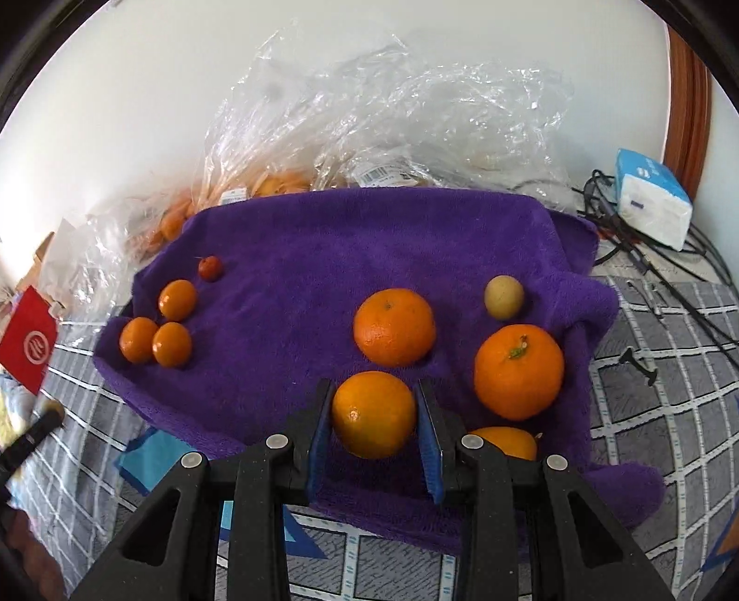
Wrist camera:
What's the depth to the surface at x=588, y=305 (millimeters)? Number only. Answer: 102
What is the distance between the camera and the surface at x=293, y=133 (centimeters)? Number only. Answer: 28.9
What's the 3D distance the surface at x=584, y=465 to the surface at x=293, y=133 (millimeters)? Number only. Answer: 376
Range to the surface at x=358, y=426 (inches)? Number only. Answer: 3.6
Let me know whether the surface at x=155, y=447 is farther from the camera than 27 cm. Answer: Nope.
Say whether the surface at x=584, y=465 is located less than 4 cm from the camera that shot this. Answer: Nope.
